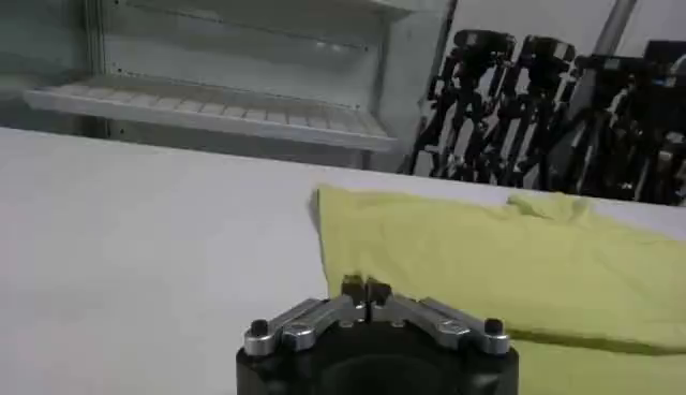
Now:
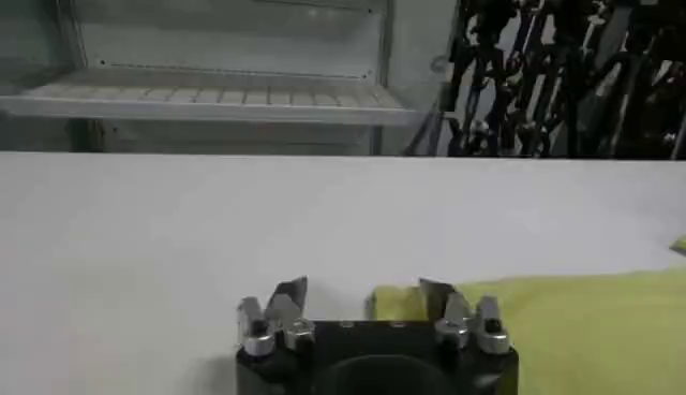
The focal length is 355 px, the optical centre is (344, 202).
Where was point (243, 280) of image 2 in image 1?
[225, 237]
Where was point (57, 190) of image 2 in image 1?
[83, 163]
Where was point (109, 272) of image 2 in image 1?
[124, 220]
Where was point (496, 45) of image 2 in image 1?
[476, 90]
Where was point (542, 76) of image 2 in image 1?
[516, 121]
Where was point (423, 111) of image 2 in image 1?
[407, 141]
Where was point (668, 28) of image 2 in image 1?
[626, 92]
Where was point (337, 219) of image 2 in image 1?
[306, 206]
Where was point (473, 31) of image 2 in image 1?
[456, 76]
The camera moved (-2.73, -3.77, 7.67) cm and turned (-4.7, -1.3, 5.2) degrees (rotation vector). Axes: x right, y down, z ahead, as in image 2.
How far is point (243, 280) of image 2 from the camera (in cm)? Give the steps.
In image 1: (225, 237)
Lens distortion: small
Without the rotation = (225, 237) rotated by (4.7, 1.3, -5.2) degrees = (237, 218)
Shift in y = 218 − 280 = -62 px
Pixels from centre = 218 − 202 = 16 px
Depth = (focal length × move down − pixels from centre × move ahead) / shift = (355 × (-3.77) − 16 × 7.67) / (-62) = (-1338.35 − 122.72) / (-62) = -1461.07 / (-62) = 23.6 cm
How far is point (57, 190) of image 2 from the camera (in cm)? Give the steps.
In image 1: (83, 163)
Lens distortion: small
Without the rotation = (83, 163) rotated by (4.7, 1.3, -5.2) degrees = (89, 158)
Shift in x = 89 − 57 = 32 px
Pixels from centre = 89 − 344 = -255 px
Depth = (focal length × move right − pixels from centre × move ahead) / shift = (355 × (-2.73) − (-255) × 7.67) / 32 = (-969.15 − (-1955.85)) / 32 = 986.7 / 32 = 30.8 cm
